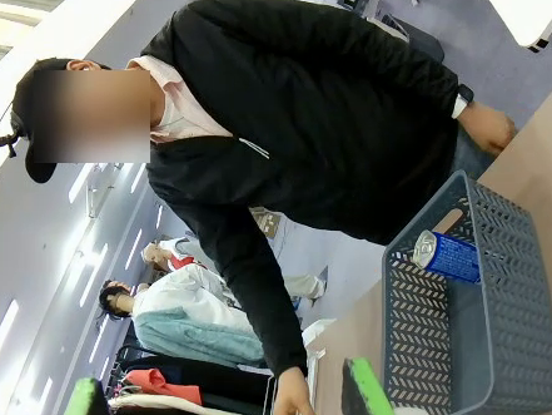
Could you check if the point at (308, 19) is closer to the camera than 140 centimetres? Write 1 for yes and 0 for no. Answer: 1
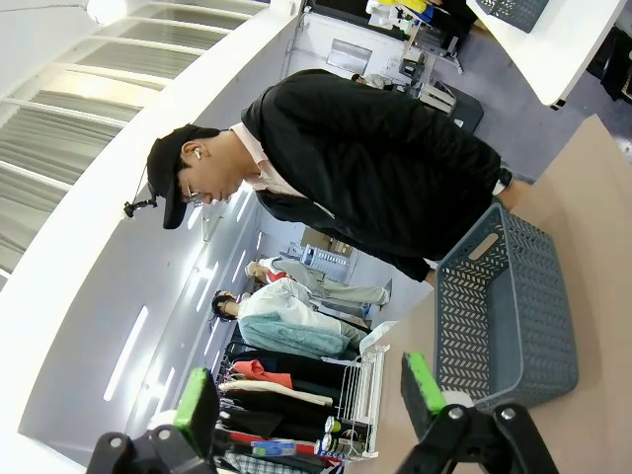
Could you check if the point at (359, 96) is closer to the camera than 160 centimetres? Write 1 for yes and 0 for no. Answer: 1
